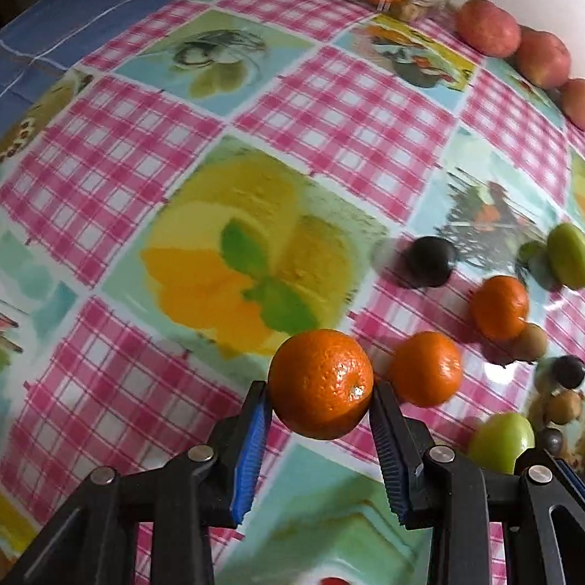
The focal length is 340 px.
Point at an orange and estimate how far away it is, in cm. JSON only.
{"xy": [321, 376], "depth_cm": 10.4}
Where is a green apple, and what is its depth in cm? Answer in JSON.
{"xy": [573, 260], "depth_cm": 17.9}
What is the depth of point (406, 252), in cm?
18.1
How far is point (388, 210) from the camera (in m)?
0.18
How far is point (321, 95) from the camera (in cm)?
19.7
